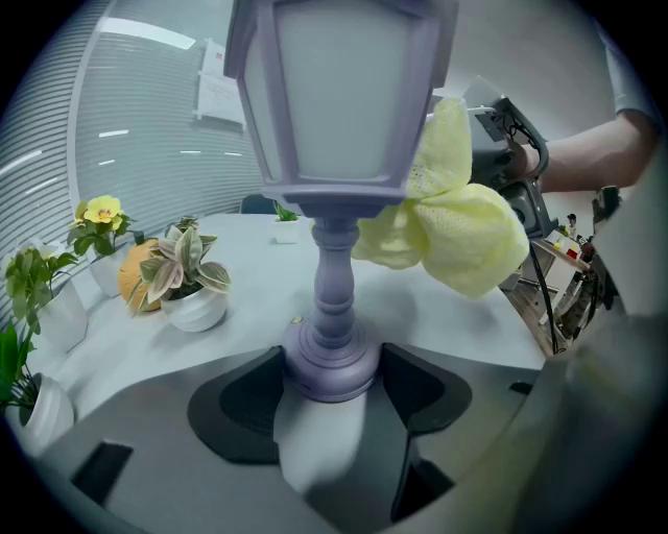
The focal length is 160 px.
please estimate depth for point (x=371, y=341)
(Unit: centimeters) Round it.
9

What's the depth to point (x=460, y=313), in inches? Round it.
6

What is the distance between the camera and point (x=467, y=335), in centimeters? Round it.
12

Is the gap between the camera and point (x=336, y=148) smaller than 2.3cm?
No.

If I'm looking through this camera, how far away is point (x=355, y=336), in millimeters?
85

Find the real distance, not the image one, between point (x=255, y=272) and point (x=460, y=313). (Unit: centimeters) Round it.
27

